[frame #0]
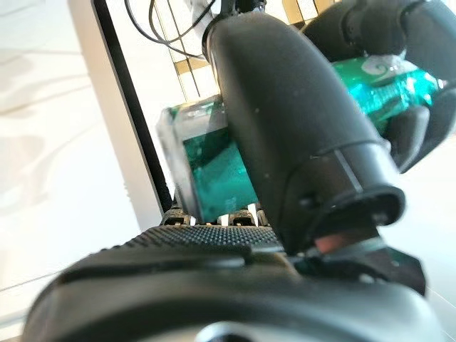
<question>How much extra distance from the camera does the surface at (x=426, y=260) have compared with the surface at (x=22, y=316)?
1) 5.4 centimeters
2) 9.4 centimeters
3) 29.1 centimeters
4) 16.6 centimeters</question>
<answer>1</answer>
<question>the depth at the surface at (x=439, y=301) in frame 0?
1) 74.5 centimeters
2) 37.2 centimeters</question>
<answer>2</answer>
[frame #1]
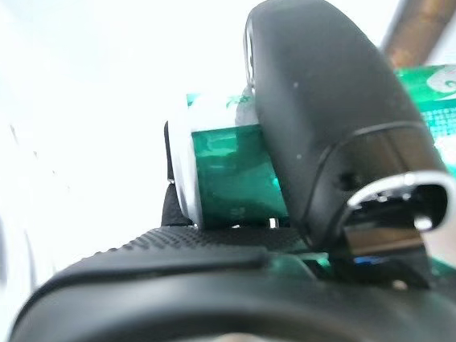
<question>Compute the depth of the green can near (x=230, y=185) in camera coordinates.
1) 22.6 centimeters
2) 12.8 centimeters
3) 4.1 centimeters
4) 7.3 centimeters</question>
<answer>4</answer>
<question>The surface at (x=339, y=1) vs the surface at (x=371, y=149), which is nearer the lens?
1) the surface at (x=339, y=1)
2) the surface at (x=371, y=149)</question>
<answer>2</answer>
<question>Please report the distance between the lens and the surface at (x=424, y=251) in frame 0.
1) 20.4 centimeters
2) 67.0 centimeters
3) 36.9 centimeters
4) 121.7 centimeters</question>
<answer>3</answer>
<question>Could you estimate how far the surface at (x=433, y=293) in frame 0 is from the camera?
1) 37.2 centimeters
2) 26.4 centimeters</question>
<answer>1</answer>
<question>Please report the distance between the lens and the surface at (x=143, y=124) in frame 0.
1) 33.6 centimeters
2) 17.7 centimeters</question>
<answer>1</answer>
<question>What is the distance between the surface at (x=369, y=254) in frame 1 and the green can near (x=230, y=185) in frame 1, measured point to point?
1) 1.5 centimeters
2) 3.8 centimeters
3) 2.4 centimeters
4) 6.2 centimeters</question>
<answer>2</answer>
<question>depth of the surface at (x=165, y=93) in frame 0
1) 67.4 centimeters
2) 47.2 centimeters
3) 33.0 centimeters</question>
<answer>3</answer>
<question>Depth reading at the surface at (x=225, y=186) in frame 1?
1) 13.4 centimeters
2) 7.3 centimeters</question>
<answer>2</answer>
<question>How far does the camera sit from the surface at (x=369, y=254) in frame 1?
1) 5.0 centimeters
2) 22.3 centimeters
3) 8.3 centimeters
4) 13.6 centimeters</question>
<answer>1</answer>
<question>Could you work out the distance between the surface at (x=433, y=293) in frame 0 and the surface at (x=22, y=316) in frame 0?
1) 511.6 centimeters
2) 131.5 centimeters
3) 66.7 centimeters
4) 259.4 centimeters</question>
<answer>3</answer>
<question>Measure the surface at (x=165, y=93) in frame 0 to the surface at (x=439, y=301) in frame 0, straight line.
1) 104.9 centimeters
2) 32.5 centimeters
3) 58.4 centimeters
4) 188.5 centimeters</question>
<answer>3</answer>
